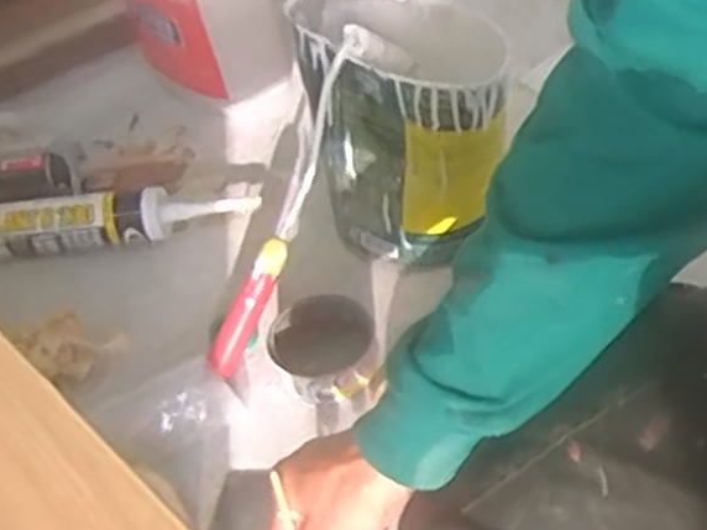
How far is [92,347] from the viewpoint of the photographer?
0.816 metres

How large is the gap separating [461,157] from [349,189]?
0.390ft

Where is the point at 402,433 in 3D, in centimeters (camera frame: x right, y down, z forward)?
(2.6, 8.9, 49.0)

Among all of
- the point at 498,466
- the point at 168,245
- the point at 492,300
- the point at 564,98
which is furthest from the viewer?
the point at 168,245

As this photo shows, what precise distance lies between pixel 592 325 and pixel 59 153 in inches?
26.04

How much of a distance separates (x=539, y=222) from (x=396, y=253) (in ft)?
1.372

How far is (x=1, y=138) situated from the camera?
1012 millimetres

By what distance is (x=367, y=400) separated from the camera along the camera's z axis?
2.494 ft

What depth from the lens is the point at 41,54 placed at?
1.140m

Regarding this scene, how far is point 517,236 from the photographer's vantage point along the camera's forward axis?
1.419 ft

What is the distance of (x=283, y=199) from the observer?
0.924 metres

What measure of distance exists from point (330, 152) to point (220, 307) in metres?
0.173

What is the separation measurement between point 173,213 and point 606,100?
1.926 feet

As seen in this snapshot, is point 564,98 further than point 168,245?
No

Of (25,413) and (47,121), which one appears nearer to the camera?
(25,413)

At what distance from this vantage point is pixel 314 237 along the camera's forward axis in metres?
0.909

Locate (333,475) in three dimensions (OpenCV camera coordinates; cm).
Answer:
(-1.1, 11.7, 51.9)

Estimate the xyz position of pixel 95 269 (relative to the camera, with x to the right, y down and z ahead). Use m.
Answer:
(-0.240, 0.005, 0.916)

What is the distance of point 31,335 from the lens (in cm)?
80.6

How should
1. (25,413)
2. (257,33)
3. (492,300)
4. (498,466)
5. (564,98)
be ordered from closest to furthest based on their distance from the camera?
(25,413) < (564,98) < (492,300) < (498,466) < (257,33)

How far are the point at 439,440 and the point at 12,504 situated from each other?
9.43 inches

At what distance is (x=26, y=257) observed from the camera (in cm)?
94.2

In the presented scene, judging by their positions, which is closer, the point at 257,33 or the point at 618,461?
the point at 618,461
